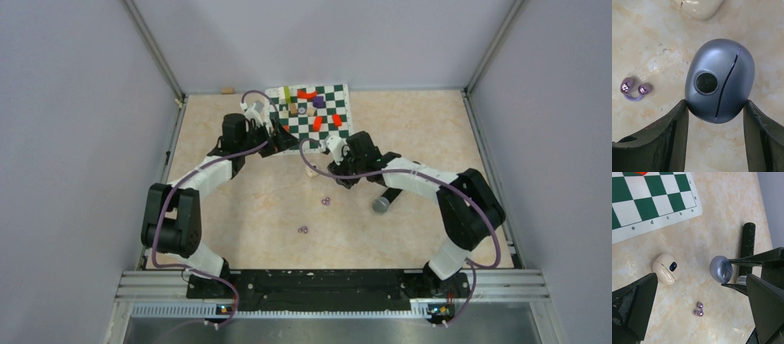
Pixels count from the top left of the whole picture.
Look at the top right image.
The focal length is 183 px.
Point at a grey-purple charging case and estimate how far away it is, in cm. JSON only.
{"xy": [719, 86], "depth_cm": 12.3}
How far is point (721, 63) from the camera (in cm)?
12.2
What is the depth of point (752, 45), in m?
0.210
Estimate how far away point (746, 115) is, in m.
0.129
